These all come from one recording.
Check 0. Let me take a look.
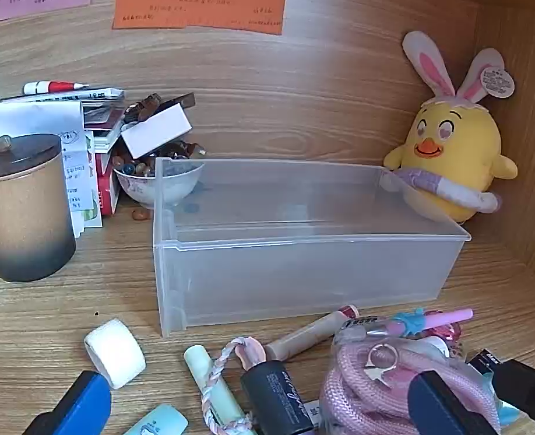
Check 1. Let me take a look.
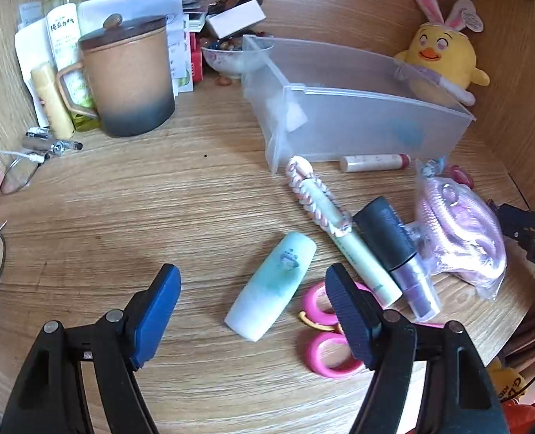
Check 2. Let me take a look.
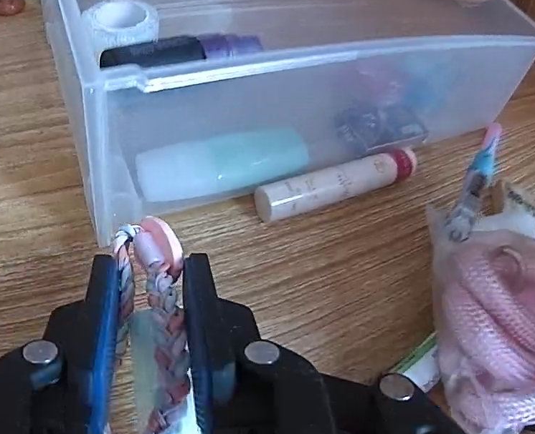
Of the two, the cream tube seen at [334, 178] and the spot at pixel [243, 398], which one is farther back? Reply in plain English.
The more distant is the cream tube seen at [334, 178].
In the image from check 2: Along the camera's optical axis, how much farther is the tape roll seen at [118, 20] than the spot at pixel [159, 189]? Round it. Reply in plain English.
5cm behind.
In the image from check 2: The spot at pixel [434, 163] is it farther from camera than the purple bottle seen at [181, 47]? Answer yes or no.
Yes
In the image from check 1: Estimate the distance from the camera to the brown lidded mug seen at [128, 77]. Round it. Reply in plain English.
16cm or so.
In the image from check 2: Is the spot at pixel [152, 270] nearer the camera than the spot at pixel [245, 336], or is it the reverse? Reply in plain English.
Closer: the spot at pixel [245, 336]
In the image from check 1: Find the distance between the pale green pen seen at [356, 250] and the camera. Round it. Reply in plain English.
15cm.
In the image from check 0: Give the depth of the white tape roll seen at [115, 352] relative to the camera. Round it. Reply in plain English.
18cm, roughly.
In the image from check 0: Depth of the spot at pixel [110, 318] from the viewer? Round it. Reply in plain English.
Its depth is about 25cm.
